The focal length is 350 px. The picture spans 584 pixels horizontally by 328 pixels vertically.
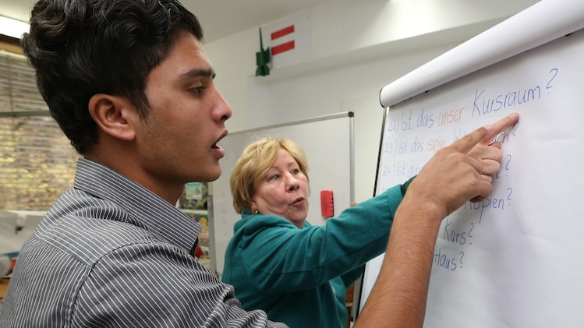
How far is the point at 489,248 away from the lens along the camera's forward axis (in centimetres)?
66

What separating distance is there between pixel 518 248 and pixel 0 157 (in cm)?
332

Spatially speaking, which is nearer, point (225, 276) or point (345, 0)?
point (225, 276)

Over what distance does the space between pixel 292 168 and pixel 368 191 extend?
181cm

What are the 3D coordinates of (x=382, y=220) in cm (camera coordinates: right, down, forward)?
(20, 13, 79)

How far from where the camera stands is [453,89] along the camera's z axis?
2.68 feet

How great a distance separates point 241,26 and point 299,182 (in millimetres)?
2507

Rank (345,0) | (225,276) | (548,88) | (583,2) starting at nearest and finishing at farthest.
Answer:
(583,2), (548,88), (225,276), (345,0)

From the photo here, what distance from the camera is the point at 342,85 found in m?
3.15

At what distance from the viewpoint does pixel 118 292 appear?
0.44 metres

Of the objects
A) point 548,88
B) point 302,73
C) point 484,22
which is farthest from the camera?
point 302,73

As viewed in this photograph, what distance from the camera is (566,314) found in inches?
20.5

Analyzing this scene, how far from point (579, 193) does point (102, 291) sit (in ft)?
2.20

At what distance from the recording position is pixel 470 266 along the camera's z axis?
27.4 inches

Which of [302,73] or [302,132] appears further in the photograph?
[302,73]

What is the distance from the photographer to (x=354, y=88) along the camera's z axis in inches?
121

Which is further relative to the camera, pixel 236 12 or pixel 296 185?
pixel 236 12

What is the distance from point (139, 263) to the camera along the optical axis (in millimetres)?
461

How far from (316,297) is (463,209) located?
53cm

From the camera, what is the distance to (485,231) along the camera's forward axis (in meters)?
0.67

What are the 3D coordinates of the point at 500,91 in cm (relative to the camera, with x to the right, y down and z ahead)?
(40, -14, 68)

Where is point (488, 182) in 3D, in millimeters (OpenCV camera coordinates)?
(360, 34, 651)

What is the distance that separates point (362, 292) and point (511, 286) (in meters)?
0.55
